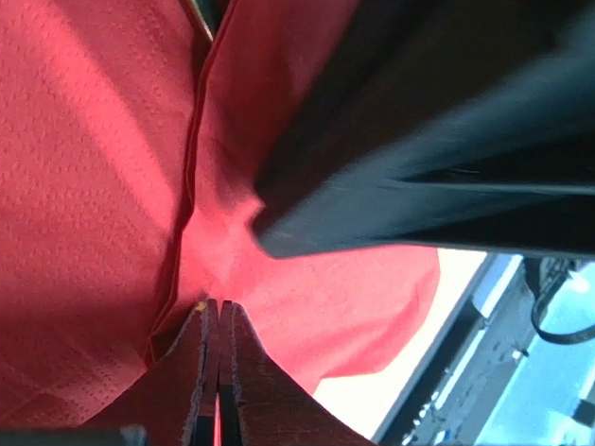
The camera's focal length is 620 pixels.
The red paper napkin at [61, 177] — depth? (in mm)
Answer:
Roughly 103 millimetres.
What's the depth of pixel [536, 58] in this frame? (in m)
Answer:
The depth is 0.069 metres.
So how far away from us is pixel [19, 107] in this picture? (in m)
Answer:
It's 0.094 metres away.
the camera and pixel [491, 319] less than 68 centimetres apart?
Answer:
Yes
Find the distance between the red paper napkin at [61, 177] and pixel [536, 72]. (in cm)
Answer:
Just about 7.5 centimetres.
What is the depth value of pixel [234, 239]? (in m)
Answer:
It's 0.142 metres away.
